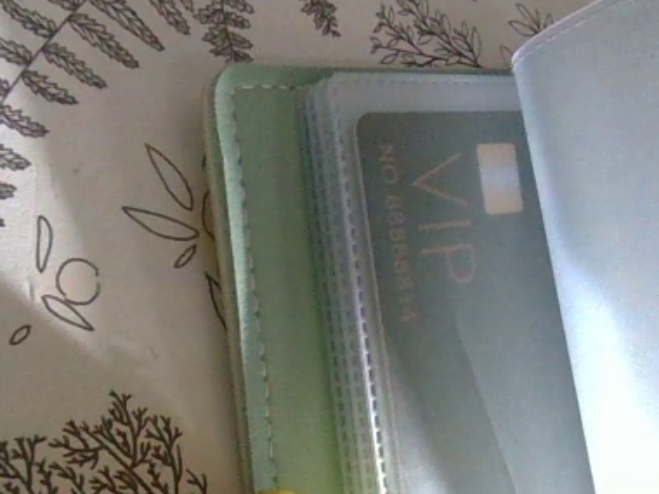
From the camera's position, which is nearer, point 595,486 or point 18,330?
point 18,330

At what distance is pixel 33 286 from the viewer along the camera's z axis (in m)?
0.081

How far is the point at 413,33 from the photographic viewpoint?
11.8cm

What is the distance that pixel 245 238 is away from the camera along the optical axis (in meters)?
0.091

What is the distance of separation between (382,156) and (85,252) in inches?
1.66

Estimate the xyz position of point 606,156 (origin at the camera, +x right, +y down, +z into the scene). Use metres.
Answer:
(0.038, -0.012, 0.100)

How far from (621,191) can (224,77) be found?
0.189ft

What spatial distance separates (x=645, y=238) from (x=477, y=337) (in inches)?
1.03

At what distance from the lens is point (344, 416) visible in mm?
91

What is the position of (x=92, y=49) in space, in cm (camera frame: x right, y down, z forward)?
(-3.2, -2.6, 8.8)

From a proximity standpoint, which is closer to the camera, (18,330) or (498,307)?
(18,330)

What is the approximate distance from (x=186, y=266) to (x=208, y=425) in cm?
2.2

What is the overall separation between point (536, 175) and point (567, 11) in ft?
0.164

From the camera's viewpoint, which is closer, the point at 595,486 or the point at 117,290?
the point at 117,290

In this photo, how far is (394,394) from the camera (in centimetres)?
9.2

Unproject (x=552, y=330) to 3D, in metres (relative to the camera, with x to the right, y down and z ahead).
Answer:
(0.034, 0.013, 0.108)

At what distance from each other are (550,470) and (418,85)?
0.200 feet

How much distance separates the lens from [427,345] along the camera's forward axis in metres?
0.096

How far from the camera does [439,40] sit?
0.121 m

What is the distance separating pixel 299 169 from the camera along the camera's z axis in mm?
94

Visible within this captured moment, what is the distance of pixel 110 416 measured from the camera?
0.084 meters
